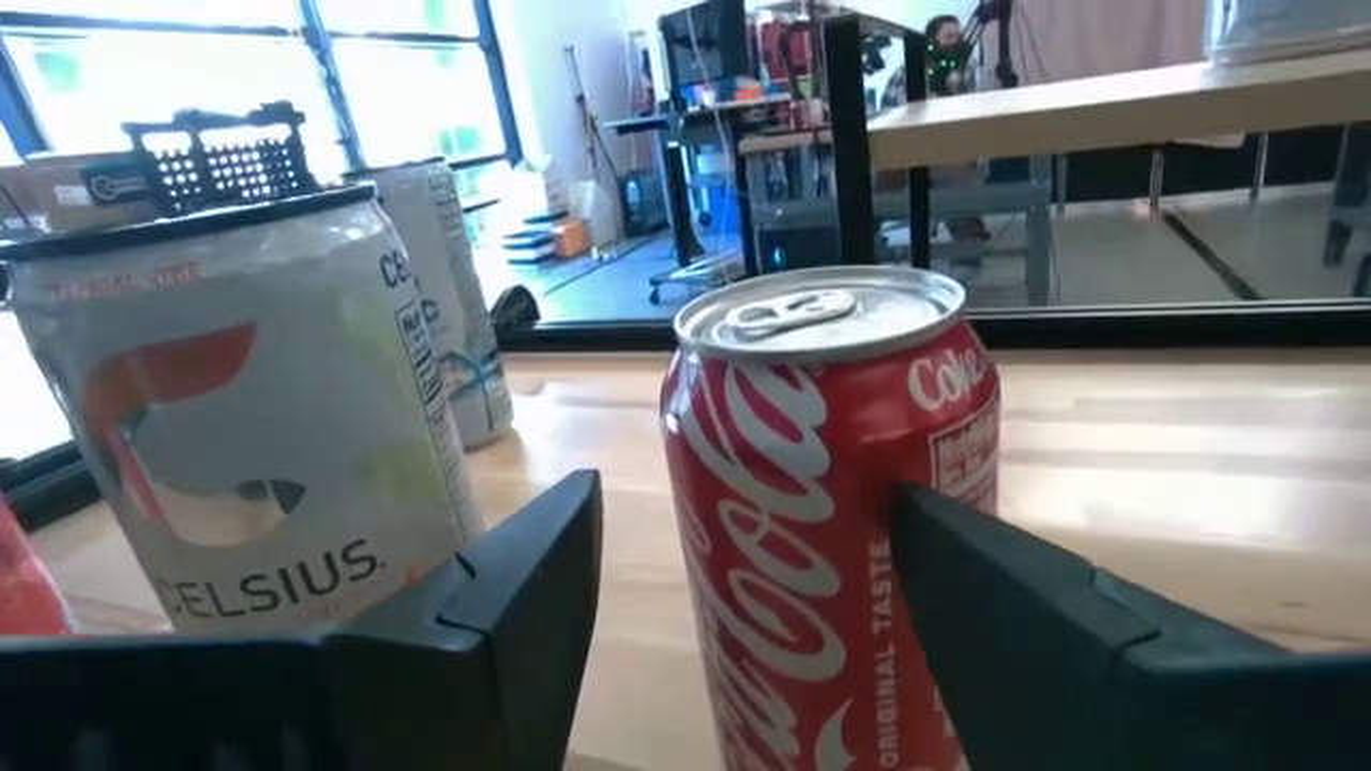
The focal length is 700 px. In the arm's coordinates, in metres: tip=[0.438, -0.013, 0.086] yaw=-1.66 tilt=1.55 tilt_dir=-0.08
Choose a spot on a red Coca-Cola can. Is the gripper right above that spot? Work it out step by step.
Red Coca-Cola can: pixel (825, 538)
Going straight down, the gripper lands at: (765, 502)
Error right in the picture ~ 0.009 m
Error up in the picture ~ -0.006 m
Picture right, in the arm's axes = (cos(yaw), sin(yaw)) = (cos(-1.66), sin(-1.66)) = (-0.089, -0.996)
Picture up, in the arm's axes = (-sin(yaw), cos(yaw)) = (0.996, -0.089)
Move = error right * picture right + error up * picture up = 0.009 * (-0.089, -0.996) + (-0.006) * (0.996, -0.089) = (-0.007, -0.008) m
New position = tip + move = (0.438, -0.013) + (-0.007, -0.008) = (0.431, -0.021) m
Distance to move = sqrt((-0.007)**2 + (-0.008)**2) = 0.011 m
Lined up (within 0.02 m)? 0.011 < 0.02, so yes
